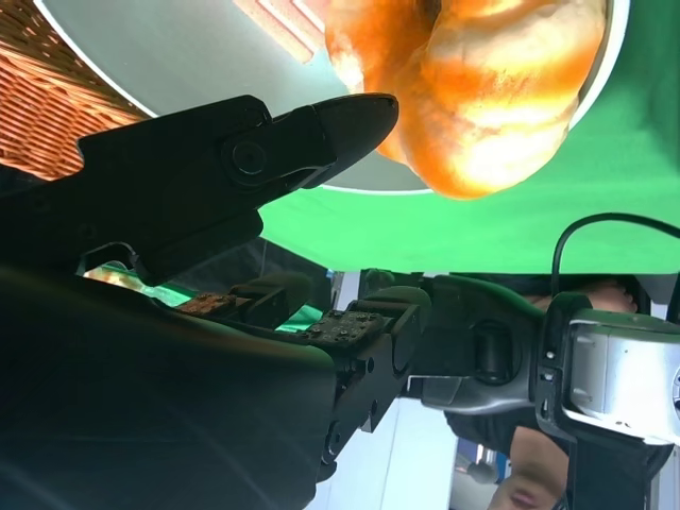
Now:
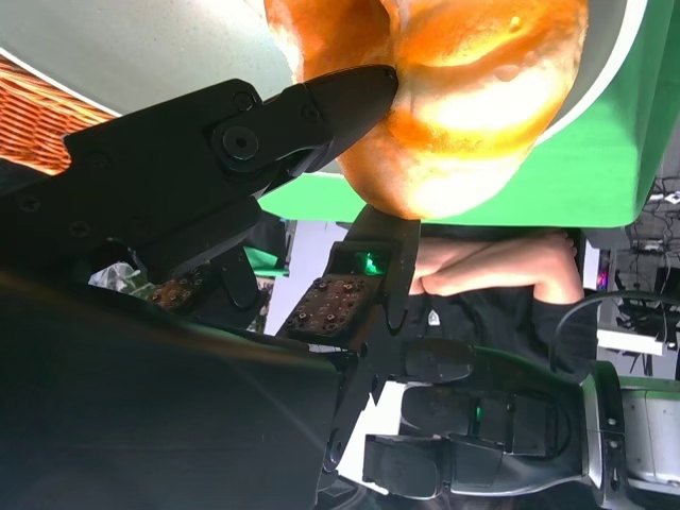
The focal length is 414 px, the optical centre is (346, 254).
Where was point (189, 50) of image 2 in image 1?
[252, 87]
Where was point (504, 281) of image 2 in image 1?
hidden
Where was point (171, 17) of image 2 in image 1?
[240, 60]
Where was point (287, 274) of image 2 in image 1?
hidden
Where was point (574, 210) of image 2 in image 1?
[625, 254]
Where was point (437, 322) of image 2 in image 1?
hidden
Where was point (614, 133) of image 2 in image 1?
[656, 165]
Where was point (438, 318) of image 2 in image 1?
hidden
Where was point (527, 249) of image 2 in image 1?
hidden
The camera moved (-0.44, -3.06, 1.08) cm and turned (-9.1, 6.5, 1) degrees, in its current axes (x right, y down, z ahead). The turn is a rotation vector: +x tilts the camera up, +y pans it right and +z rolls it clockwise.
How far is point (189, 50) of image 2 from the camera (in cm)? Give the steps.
Same point in image 1: (252, 87)
Lens distortion: small
Corrected for the turn = (252, 87) rotated by (9.1, -6.5, -1) degrees = (187, -1)
Parallax in y = -1 − 50 = -51 px
Pixels from centre = -1 − 254 = -255 px
Depth = (focal length × move down − pixels from centre × move ahead) / parallax = (414 × (-3.06) − (-255) × 1.08) / (-51) = (-1266.84 − (-275.4)) / (-51) = -991.44 / (-51) = 19.4 cm
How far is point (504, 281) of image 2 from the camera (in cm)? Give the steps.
Same point in image 1: hidden, so can't triangulate
Depth by eye ≈ 77.1 cm
